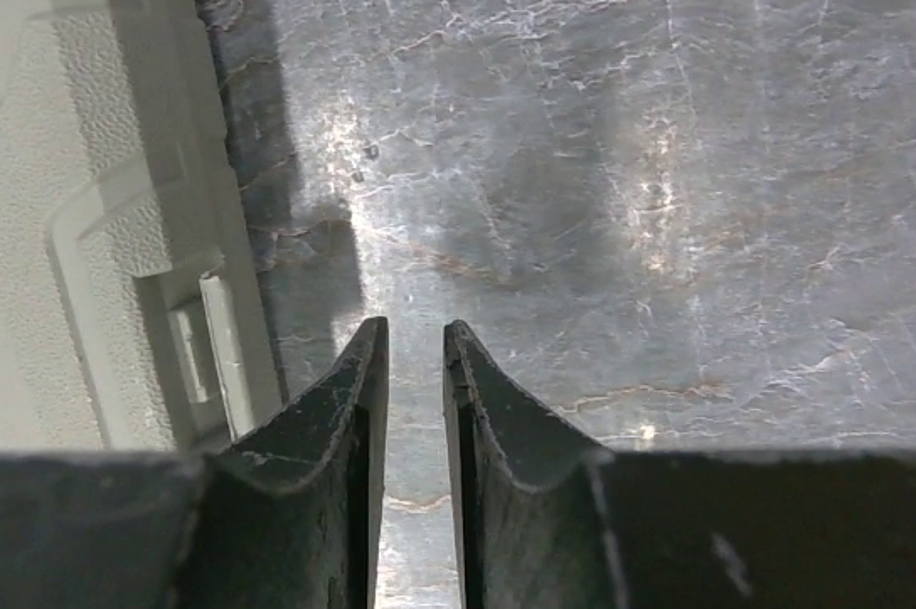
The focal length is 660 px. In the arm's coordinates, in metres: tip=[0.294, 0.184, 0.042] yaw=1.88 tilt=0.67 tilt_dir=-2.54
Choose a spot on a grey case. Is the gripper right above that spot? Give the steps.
Grey case: at (73, 285)
Where the gripper would land: (439, 296)
Error right in the image ≈ -0.073 m
Error up in the image ≈ 0.013 m
Image right, in the arm's axes = (cos(yaw), sin(yaw)) = (cos(1.88), sin(1.88)) = (-0.304, 0.953)
Image up, in the arm's axes = (-sin(yaw), cos(yaw)) = (-0.953, -0.304)
Move = error right × image right + error up × image up = -0.073 × (-0.304, 0.953) + 0.013 × (-0.953, -0.304) = (0.010, -0.074) m
New position = tip + move = (0.294, 0.184) + (0.010, -0.074) = (0.304, 0.110) m
Distance to move = √(0.010² + (-0.074)²) = 0.075 m
Lined up (within 0.02 m)? 0.075 ≥ 0.02, so no
